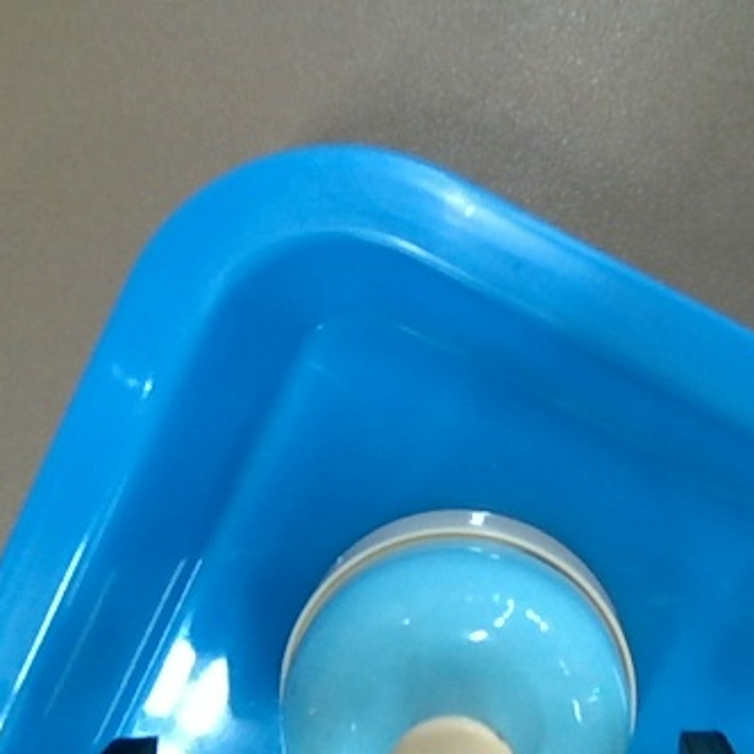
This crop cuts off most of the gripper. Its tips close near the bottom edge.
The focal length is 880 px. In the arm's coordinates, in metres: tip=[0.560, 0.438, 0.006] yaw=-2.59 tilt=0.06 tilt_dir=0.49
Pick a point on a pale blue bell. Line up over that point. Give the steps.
Pale blue bell: pixel (457, 702)
Where the gripper would land: (419, 750)
Offset right in the image ≈ 0.009 m
Offset up in the image ≈ 0.020 m
Image right, in the arm's axes = (cos(yaw), sin(yaw)) = (cos(-2.59), sin(-2.59)) = (-0.852, -0.524)
Image up, in the arm's axes = (-sin(yaw), cos(yaw)) = (0.524, -0.852)
Move = offset right × image right + offset up × image up = 0.009 × (-0.852, -0.524) + 0.020 × (0.524, -0.852) = (0.003, -0.022) m
Target = tip + move = (0.560, 0.438) + (0.003, -0.022) = (0.563, 0.416) m
Length of the move = √(0.003² + (-0.022)²) = 0.022 m
Lined up to begin with (within 0.02 m)? 0.022 ≥ 0.02, so no
